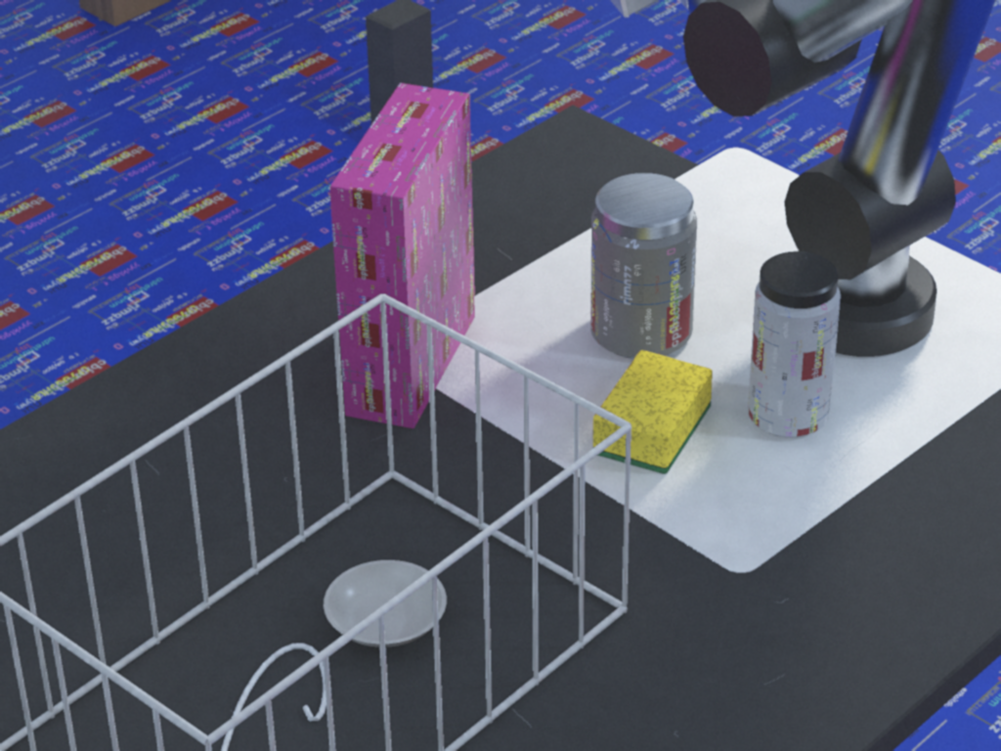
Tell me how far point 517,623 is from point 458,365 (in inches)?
12.28

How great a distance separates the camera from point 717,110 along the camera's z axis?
3.610 meters

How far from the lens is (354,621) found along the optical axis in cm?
175.2

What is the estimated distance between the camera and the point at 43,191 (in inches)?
136.21

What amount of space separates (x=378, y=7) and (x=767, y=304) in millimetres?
2130

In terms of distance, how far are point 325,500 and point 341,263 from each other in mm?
182

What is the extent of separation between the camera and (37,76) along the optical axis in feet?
12.187

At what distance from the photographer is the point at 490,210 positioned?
218.1 centimetres

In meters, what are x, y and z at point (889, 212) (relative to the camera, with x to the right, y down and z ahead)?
(0.308, -0.129, 1.925)

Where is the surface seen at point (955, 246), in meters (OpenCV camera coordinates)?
(0.622, -0.176, 3.317)

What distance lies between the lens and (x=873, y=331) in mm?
1979

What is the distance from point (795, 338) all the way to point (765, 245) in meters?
0.292

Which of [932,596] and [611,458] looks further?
[611,458]

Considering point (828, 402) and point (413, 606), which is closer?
point (413, 606)

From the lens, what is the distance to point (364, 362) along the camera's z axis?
190.7cm

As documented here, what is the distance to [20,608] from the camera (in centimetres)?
151.8

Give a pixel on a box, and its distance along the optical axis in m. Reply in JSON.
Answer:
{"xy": [404, 249], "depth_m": 1.828}
